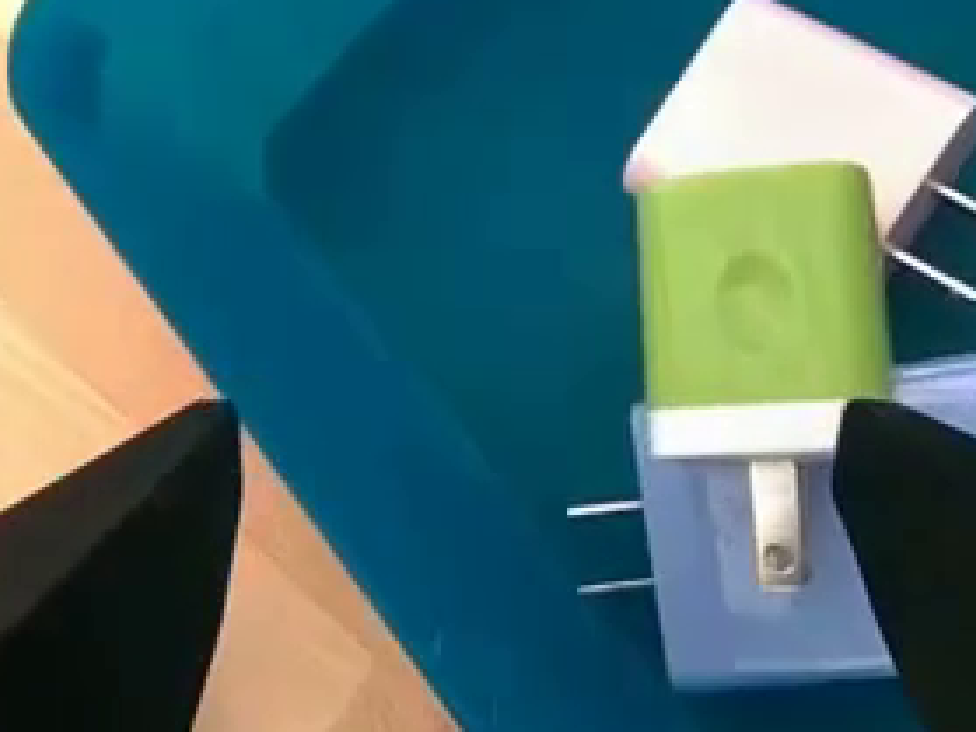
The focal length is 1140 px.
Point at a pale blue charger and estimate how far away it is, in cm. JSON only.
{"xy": [718, 628], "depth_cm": 17.7}
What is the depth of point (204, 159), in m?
0.236
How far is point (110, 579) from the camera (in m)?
0.075
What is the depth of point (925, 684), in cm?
9.1
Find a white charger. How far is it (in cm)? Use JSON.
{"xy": [806, 106], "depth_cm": 18.4}
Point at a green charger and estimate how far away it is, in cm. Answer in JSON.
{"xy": [760, 292], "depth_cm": 16.0}
